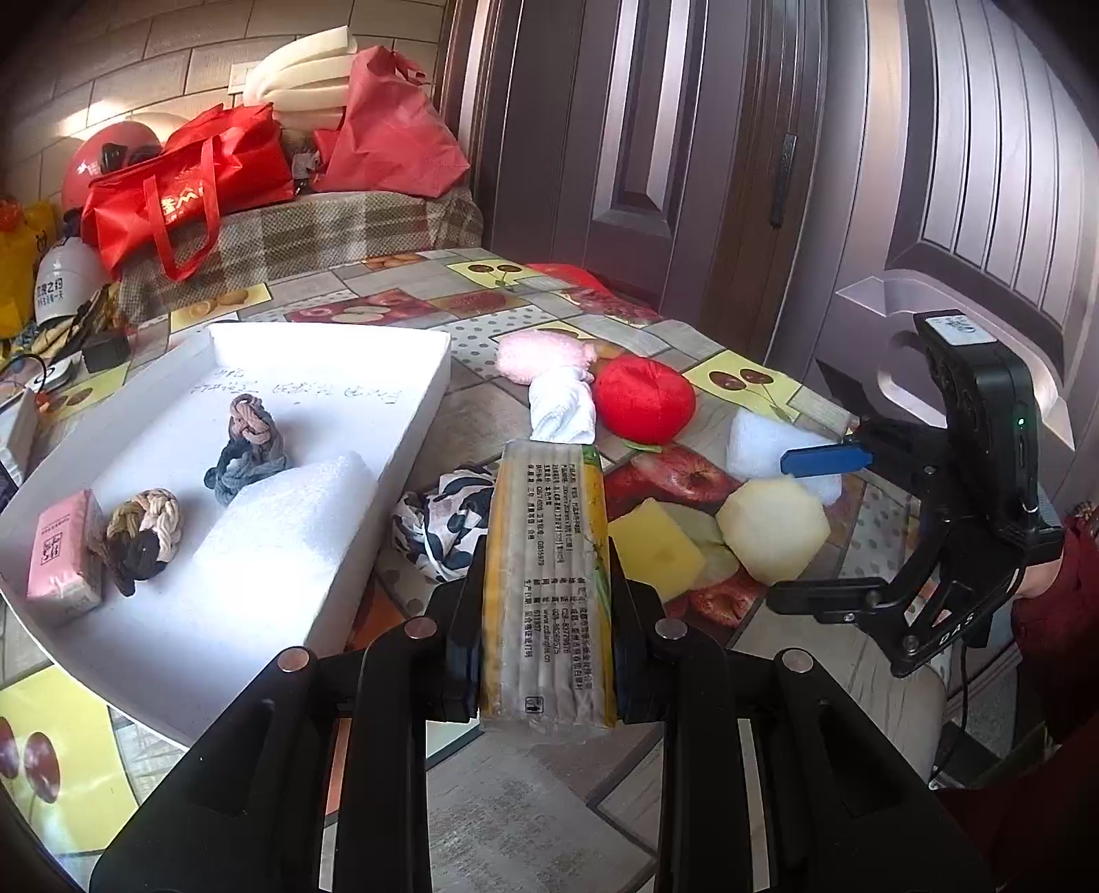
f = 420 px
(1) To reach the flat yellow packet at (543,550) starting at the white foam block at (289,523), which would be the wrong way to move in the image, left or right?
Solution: left
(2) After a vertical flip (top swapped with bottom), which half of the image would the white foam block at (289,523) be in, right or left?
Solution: left
